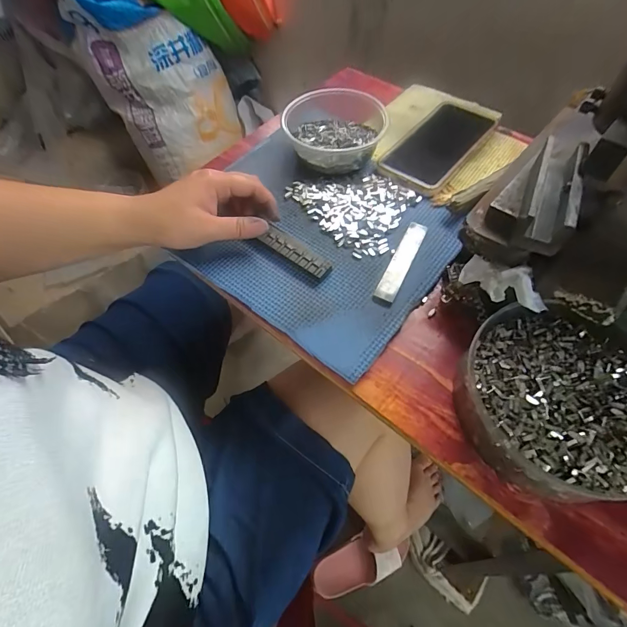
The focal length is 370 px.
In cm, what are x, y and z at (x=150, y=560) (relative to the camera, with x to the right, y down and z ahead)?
(-11.2, 16.9, 25.3)

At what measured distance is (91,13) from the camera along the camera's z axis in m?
0.831

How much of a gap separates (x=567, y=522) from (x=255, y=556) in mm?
253

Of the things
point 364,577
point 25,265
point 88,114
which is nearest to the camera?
point 25,265

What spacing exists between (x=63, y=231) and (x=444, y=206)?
0.363 meters

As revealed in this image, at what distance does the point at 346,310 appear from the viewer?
325mm

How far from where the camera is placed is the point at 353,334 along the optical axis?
0.310m

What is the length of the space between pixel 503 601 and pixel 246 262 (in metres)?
0.954

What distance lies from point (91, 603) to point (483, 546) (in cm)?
78.9

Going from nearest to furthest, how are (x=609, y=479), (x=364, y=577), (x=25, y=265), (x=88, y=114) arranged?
(x=609, y=479) → (x=25, y=265) → (x=364, y=577) → (x=88, y=114)

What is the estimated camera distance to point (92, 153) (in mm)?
1111

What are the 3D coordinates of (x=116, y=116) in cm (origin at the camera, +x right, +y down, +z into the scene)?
(-52.4, -52.4, 98.2)

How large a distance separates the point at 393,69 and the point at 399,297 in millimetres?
863

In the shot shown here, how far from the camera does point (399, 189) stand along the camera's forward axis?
0.393 metres

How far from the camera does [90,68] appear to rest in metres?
0.899

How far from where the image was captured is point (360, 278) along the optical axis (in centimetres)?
34.2

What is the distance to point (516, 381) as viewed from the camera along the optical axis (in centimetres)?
25.7

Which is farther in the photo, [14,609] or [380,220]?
[380,220]

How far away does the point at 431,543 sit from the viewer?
0.854 metres

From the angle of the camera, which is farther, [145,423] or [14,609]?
[145,423]

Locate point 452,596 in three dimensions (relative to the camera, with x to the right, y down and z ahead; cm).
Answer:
(30.5, 62.1, 81.0)

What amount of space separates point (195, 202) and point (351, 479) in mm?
330

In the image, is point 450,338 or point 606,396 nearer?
point 606,396
